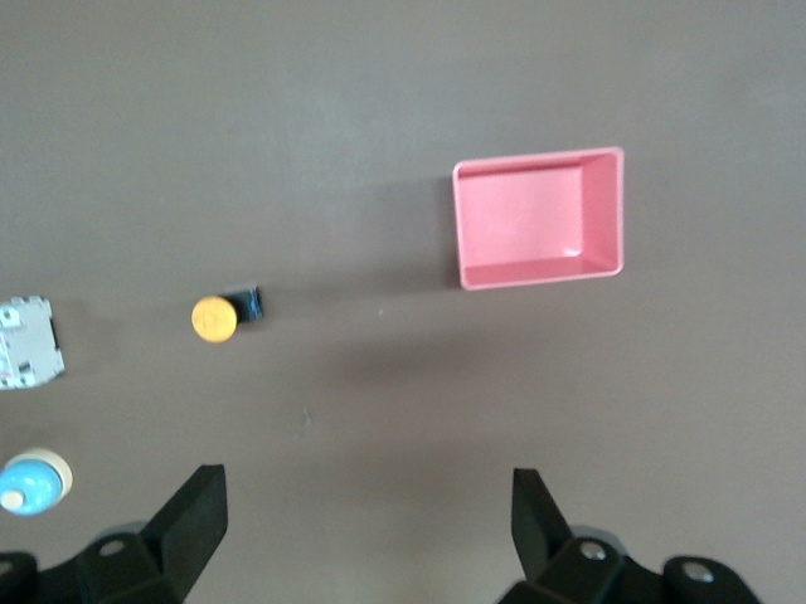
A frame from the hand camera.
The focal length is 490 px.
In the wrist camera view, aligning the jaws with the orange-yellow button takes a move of 0.149 metres to the left and 0.019 metres up.
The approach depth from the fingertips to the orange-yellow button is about 0.253 metres.
